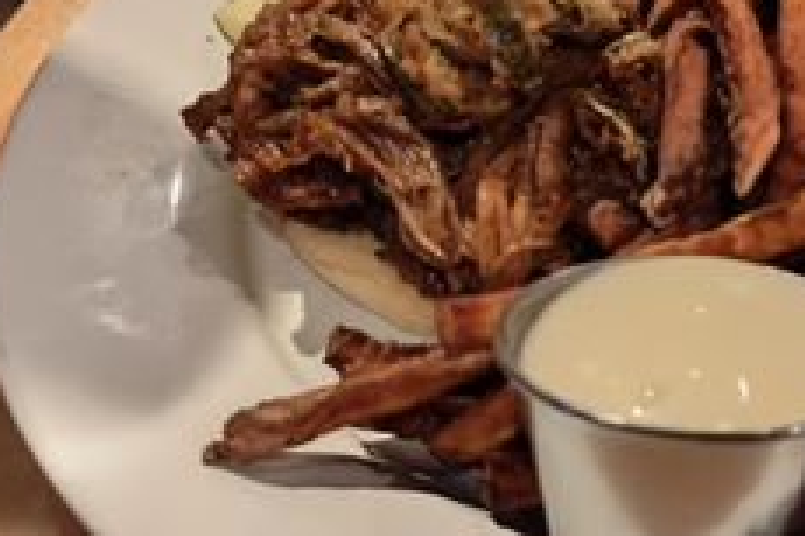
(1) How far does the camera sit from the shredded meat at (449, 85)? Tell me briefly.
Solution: Approximately 49.3 cm.
